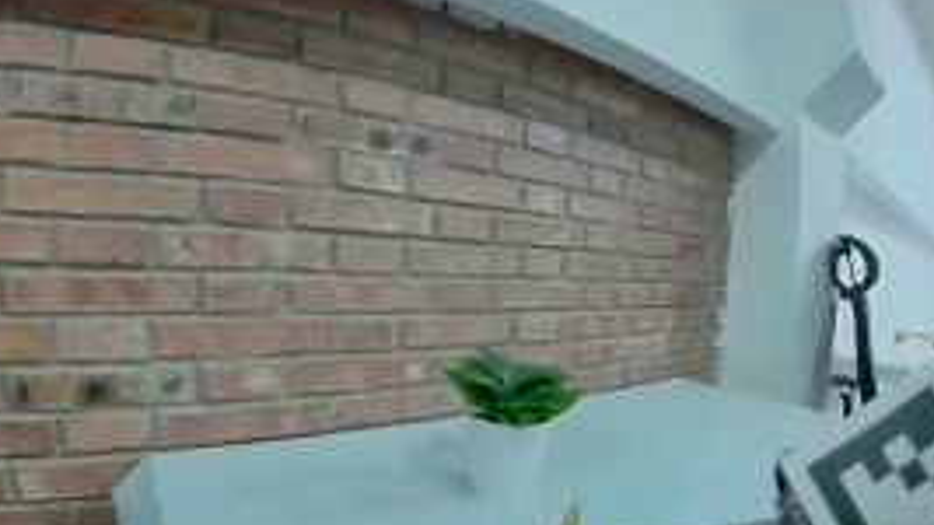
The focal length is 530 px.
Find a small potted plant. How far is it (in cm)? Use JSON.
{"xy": [512, 400], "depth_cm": 56.7}
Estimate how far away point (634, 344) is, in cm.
112.9
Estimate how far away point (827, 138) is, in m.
1.277
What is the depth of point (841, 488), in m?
0.132
